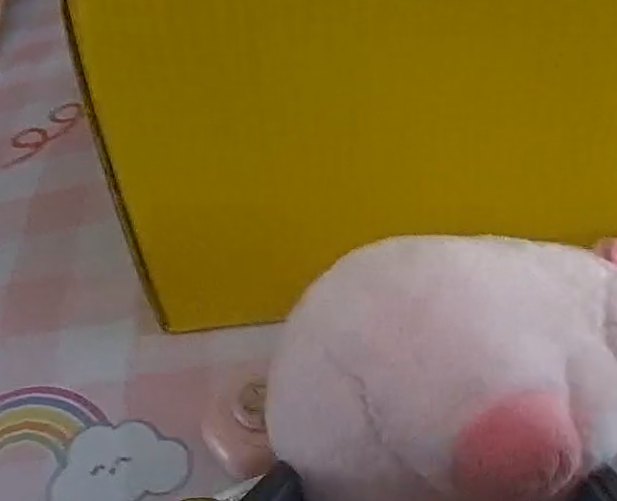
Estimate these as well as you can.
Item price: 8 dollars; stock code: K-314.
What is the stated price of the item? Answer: 8 dollars
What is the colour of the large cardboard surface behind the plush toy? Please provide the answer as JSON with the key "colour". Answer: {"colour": "yellow"}
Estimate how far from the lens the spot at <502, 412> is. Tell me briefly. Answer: Approximately 10.7 cm.
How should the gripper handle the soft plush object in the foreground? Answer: It should close gently around the plush body and lift it slowly, as the material is soft and compresses easily.
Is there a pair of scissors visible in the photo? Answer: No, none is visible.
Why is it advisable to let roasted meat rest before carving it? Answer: Resting allows the juices to redistribute, so that the meat remains moist when it is carved.
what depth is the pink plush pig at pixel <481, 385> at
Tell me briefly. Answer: Around 11.0 cm.
